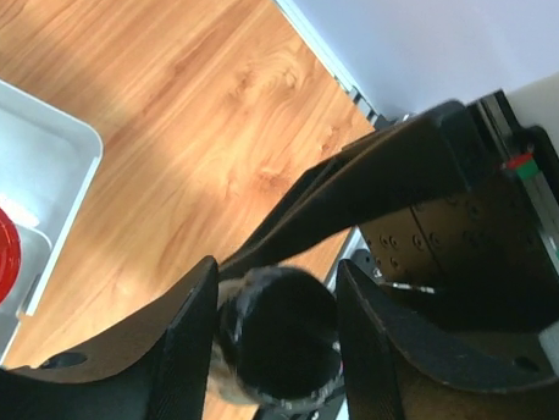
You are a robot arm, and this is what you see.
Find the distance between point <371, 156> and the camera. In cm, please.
13.2 cm
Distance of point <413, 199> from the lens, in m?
0.127 m
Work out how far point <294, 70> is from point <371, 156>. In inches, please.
16.3 in
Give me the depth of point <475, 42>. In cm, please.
51.9 cm
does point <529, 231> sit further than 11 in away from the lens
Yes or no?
no
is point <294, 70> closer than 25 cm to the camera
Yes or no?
no
